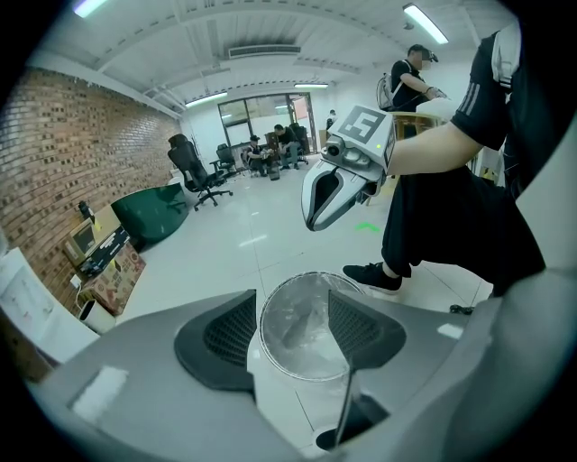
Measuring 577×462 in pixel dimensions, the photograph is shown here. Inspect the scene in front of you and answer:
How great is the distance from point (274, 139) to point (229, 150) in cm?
161.5

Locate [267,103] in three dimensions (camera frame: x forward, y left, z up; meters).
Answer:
(3.798, 0.848, 4.335)

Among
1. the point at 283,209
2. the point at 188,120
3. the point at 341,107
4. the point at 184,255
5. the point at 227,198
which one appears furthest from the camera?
the point at 341,107

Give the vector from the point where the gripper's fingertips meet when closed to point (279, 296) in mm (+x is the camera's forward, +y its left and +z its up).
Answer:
(217, 40, -129)

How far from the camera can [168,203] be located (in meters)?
1.444

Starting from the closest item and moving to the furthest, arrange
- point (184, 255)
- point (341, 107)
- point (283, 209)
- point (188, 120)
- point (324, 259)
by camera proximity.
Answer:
point (324, 259) → point (184, 255) → point (283, 209) → point (188, 120) → point (341, 107)

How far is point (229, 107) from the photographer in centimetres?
344.9

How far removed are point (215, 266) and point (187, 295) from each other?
0.859ft

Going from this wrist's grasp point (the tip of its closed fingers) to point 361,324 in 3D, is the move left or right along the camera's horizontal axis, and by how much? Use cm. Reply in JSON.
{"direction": "right", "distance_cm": 2.7}

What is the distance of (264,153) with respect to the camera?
106.11 inches

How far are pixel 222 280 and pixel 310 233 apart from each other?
0.670 m

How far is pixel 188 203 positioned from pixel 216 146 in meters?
2.943

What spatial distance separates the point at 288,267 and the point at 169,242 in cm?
149.2

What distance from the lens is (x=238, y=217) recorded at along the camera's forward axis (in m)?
1.422

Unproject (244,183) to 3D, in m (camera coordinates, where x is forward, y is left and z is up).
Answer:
(2.824, 1.020, 0.930)

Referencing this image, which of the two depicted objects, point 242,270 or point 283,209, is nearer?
point 242,270

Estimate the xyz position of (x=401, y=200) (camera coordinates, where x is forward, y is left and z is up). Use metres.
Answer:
(0.342, -0.333, 0.076)

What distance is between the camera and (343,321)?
7.1cm

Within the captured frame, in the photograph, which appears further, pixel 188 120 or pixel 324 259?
pixel 188 120

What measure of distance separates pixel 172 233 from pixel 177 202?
52.1 centimetres

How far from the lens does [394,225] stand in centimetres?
39.0

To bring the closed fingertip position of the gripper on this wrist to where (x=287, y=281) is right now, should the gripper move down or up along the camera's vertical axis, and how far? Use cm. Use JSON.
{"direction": "down", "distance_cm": 9.4}

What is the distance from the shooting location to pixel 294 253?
0.844 meters

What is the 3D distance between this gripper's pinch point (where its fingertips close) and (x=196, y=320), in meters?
0.082

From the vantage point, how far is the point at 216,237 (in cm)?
115.4

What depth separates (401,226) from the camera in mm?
362

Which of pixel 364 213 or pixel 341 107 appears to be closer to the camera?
pixel 364 213
